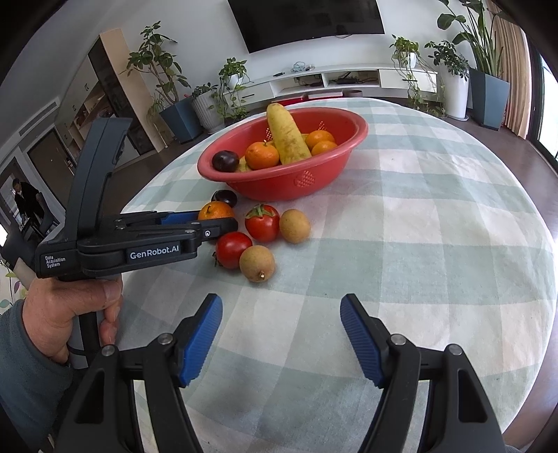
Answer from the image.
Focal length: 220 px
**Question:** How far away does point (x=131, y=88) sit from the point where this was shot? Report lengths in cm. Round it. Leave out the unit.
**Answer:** 174

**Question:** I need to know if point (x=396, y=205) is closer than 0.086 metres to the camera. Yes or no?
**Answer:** No.

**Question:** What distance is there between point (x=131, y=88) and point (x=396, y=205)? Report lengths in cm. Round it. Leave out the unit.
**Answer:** 327

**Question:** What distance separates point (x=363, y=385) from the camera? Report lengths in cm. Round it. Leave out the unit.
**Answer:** 10

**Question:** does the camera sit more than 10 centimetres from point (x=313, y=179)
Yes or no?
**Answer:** Yes.

